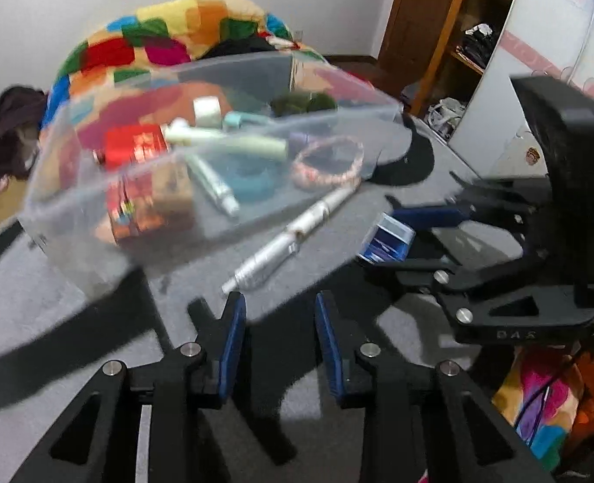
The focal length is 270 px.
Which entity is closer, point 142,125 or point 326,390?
point 326,390

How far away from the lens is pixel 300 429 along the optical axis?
0.108m

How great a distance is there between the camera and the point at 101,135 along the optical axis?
7.54 inches

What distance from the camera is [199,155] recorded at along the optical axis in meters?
0.117

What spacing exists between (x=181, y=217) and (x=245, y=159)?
0.161 feet

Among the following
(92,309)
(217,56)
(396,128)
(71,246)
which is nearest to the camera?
(71,246)

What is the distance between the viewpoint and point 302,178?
7.04 inches

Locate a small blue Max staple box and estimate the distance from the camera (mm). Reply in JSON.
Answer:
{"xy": [386, 238], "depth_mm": 176}

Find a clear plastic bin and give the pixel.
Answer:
(64, 194)

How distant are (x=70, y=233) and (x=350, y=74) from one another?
224.3cm

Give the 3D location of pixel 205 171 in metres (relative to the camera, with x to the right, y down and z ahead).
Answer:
(-0.047, -0.036, 0.127)

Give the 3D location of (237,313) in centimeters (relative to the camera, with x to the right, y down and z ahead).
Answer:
(-2.3, 2.9, 10.3)

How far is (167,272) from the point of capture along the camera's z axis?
0.152 m

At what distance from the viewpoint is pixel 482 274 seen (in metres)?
0.109

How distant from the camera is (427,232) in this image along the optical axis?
7.83 inches

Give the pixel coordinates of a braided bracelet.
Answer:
(328,161)

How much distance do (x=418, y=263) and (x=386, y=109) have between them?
11.2cm

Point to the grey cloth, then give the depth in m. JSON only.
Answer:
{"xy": [80, 300], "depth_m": 0.128}

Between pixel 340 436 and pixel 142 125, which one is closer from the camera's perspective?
pixel 340 436

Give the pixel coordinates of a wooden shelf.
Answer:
(446, 29)

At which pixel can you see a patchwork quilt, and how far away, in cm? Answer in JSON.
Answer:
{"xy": [160, 33], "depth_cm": 52.2}

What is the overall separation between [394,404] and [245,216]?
145mm

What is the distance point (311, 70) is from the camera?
0.238m
